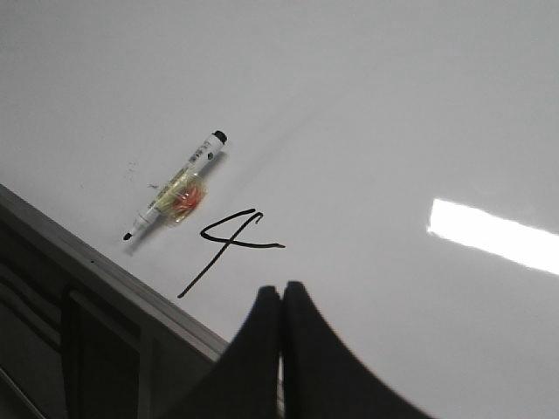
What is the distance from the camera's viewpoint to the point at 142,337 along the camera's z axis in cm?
44.7

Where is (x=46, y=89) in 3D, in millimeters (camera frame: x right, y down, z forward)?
(-301, -141, 549)

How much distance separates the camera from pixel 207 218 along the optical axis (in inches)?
15.51

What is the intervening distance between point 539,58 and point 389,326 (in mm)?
268

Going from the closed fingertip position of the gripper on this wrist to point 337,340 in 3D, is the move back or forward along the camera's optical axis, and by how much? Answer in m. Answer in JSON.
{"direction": "back", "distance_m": 0.035}

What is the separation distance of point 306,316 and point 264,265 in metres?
0.27

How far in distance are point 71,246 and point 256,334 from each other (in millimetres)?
386

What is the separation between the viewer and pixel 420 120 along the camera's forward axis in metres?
0.38

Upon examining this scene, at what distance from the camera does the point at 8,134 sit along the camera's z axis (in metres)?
0.53

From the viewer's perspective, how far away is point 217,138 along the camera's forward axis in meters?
0.41

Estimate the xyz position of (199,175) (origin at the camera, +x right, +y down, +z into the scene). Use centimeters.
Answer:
(-8.2, -2.5, 41.9)

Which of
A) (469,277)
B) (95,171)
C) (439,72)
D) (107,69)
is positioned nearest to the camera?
(469,277)

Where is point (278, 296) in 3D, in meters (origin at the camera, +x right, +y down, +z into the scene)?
(-0.001, 0.024, 0.107)

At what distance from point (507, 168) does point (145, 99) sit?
37.8cm

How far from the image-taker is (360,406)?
2.46 inches

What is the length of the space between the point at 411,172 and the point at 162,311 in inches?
9.38

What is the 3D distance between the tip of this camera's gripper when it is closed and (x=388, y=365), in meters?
0.21

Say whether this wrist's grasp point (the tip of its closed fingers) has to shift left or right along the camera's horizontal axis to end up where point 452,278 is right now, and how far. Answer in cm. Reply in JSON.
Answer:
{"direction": "right", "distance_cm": 12.3}

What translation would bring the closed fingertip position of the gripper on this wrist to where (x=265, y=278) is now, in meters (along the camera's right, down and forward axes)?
(-0.016, 0.033, 0.234)

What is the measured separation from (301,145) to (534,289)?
0.22 meters

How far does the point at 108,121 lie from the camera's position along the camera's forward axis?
0.49 m

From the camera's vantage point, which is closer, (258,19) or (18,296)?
(258,19)

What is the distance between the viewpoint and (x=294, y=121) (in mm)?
417

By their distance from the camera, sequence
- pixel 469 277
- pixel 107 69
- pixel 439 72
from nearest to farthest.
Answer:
pixel 469 277 → pixel 439 72 → pixel 107 69

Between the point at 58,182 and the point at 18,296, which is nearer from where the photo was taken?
the point at 58,182

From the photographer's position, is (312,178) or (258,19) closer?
(312,178)

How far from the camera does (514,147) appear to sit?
1.135 ft
